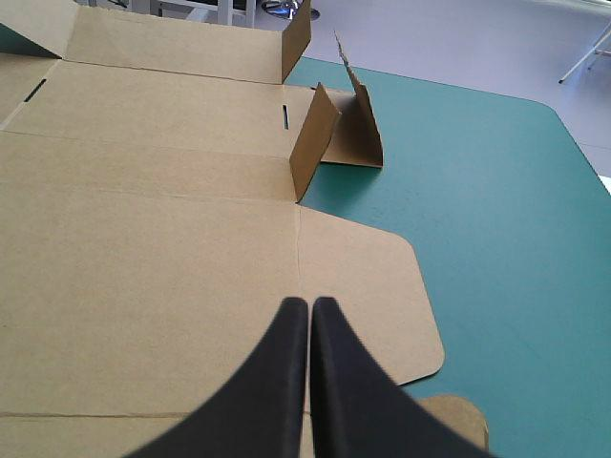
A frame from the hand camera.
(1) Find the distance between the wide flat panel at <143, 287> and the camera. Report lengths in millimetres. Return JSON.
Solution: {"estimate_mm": 329}
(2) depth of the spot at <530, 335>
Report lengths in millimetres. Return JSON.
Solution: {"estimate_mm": 355}
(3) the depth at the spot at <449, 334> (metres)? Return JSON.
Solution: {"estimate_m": 0.343}
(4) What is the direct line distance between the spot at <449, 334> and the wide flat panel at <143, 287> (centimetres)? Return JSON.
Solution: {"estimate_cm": 22.0}
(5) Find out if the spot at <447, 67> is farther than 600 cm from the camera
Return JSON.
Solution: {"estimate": false}
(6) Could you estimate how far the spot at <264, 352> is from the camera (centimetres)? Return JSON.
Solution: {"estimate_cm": 9.0}
